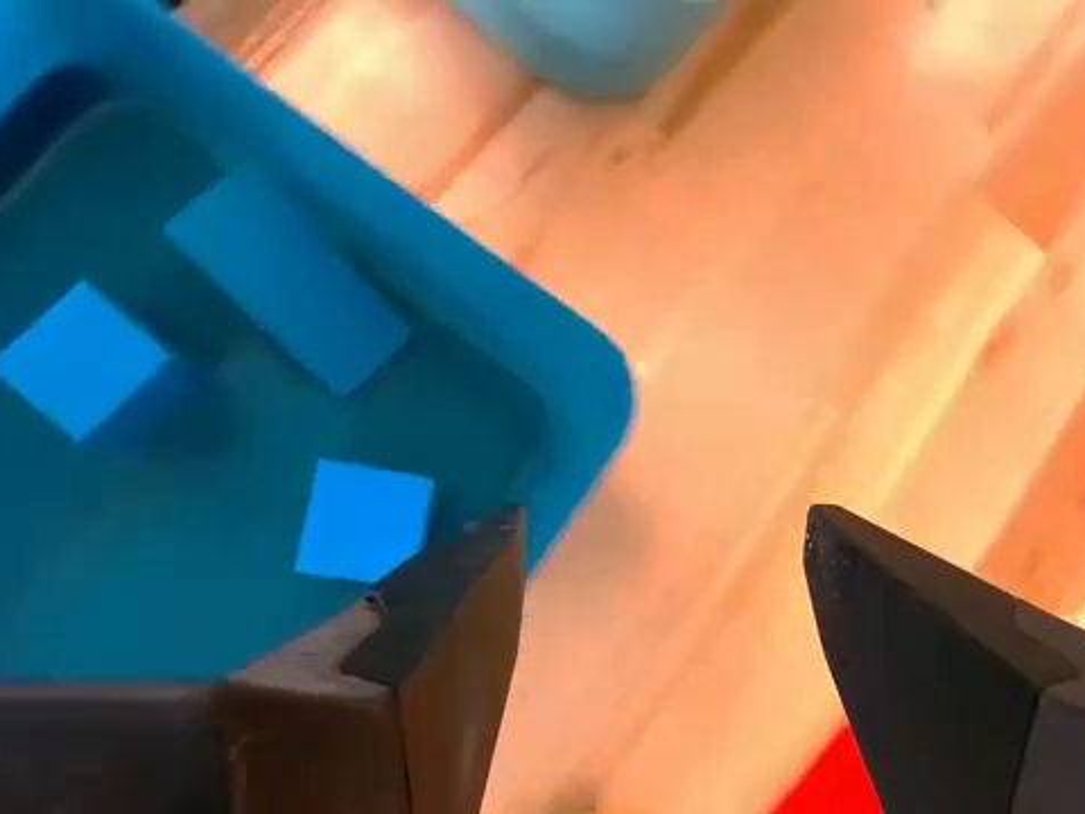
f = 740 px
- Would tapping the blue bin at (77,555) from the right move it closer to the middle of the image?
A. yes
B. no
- B.
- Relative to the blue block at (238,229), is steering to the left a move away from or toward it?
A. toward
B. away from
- A.
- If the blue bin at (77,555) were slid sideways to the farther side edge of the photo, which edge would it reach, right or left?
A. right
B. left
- A.
